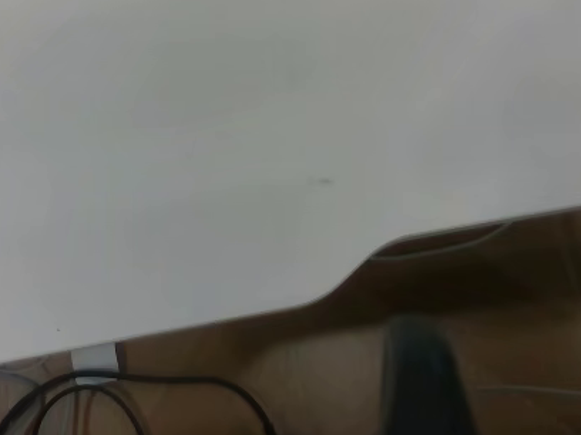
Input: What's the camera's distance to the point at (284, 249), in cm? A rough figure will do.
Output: Depth: 44 cm.
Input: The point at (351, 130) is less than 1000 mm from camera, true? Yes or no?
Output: yes
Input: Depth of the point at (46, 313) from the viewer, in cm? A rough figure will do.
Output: Around 44 cm.
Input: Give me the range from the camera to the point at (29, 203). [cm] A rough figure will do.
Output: Approximately 45 cm.
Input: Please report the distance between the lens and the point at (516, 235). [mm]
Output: Around 1316 mm.
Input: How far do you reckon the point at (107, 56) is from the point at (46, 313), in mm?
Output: Roughly 139 mm in a straight line.
